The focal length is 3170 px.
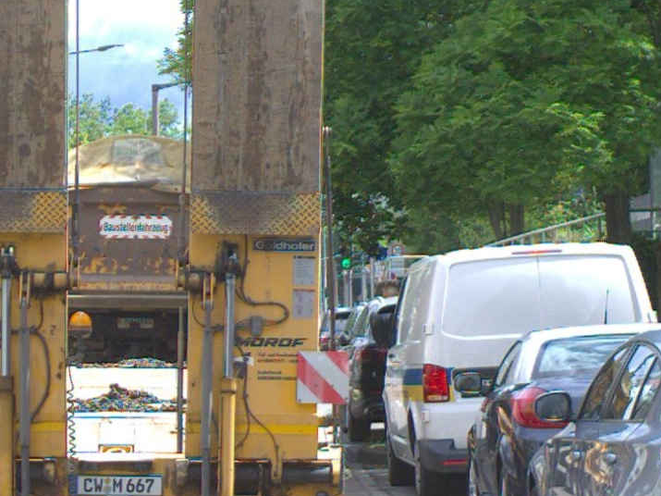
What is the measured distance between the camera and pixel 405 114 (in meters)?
29.7

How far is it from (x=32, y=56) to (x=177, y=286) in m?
11.2

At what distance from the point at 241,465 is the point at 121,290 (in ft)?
36.3

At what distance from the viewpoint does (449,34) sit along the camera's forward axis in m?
29.3

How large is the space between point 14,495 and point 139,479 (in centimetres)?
69

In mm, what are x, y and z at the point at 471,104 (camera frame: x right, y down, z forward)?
(1230, -1251, 28030)

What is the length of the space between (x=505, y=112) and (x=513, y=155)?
0.41m

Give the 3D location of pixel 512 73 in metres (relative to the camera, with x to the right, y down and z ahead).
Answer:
(1.59, -1.51, 27.83)

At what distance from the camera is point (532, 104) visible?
27.5 meters

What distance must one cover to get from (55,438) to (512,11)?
13.3 metres

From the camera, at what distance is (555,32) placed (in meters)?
27.8

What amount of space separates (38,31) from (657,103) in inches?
455

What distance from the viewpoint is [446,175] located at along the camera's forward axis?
28.3 metres

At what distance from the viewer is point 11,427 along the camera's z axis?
17029mm

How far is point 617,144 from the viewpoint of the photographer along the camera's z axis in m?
27.3

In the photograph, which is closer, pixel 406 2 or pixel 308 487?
pixel 308 487

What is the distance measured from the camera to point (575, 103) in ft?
89.2

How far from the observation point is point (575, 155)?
27558 mm

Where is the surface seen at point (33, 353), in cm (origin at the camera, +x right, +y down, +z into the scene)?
(-159, 55, 1690)
